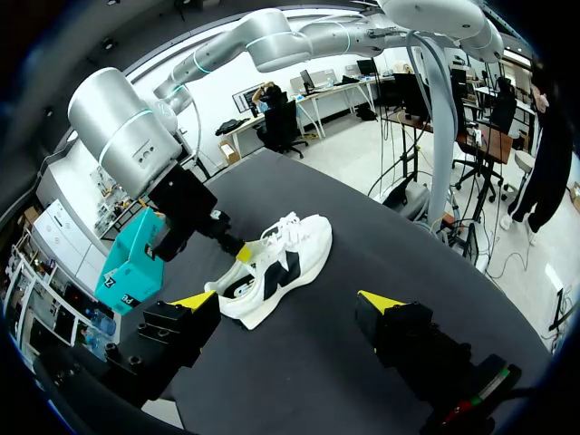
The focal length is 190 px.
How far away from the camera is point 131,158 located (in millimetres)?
148

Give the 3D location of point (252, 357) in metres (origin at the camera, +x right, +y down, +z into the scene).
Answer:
(-0.067, 0.251, 0.286)

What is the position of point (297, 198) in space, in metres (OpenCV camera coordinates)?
(0.029, -0.072, 0.589)

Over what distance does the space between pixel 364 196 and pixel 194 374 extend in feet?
2.002

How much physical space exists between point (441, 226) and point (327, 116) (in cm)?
353.8

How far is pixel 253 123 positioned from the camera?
98.02 inches

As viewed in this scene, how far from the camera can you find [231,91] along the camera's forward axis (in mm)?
2512

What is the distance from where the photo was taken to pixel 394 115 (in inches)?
36.06

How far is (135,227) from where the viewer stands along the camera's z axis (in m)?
0.722

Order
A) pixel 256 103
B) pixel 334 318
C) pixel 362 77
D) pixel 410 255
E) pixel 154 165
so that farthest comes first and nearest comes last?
pixel 362 77 → pixel 256 103 → pixel 410 255 → pixel 334 318 → pixel 154 165

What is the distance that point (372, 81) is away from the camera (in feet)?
9.232

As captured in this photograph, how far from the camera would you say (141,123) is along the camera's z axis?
0.486 ft

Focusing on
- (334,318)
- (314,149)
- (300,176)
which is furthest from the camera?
(314,149)

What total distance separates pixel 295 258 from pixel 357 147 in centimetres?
245.1

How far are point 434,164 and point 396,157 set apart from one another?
1.531 metres

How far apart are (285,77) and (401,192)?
312.8cm

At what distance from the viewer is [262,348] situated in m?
0.296

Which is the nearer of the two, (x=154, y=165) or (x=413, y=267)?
(x=154, y=165)

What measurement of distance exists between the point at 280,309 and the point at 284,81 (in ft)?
11.945

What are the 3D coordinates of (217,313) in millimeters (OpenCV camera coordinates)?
(-44, 56, 104)

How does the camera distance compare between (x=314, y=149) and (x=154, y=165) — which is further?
(x=314, y=149)

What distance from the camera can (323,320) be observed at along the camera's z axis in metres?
0.301

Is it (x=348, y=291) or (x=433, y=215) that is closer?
(x=348, y=291)
